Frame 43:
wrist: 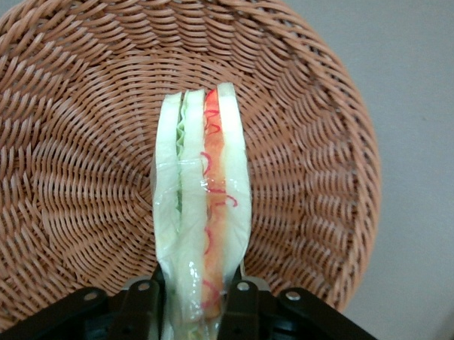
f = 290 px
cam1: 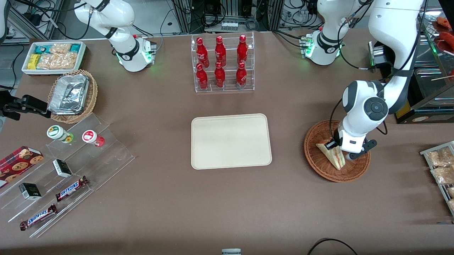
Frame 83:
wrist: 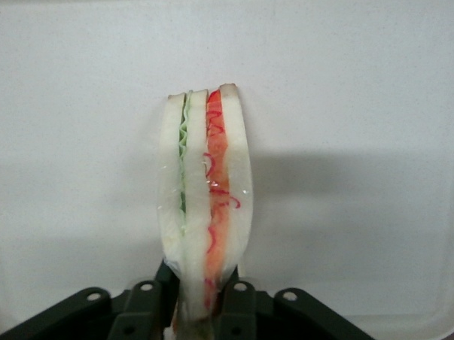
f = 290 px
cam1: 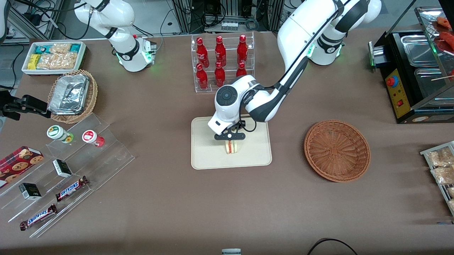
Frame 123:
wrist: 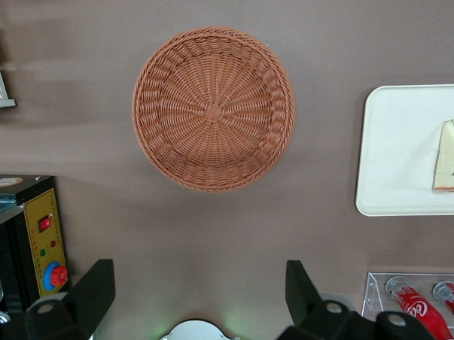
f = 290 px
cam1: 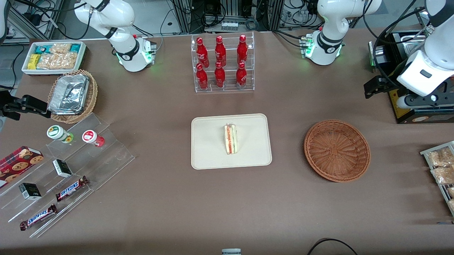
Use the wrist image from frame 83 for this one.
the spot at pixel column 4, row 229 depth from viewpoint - 21.9 centimetres
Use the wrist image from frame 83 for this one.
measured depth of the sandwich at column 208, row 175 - 14.6 centimetres
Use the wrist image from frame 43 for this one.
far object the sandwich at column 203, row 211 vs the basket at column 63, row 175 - the basket
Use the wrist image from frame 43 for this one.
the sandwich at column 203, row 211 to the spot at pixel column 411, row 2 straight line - 23.2 centimetres
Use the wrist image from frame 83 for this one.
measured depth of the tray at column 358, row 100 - 19.8 centimetres
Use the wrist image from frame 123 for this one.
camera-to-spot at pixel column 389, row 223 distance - 62.8 centimetres
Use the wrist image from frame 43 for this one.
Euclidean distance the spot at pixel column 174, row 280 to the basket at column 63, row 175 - 15.3 centimetres
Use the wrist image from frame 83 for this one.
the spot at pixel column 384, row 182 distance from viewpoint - 21.1 centimetres
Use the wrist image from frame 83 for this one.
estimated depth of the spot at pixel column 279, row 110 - 20.0 centimetres
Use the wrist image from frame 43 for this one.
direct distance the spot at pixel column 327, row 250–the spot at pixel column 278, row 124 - 9.9 centimetres
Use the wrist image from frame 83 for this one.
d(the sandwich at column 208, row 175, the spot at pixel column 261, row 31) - 10.8 centimetres
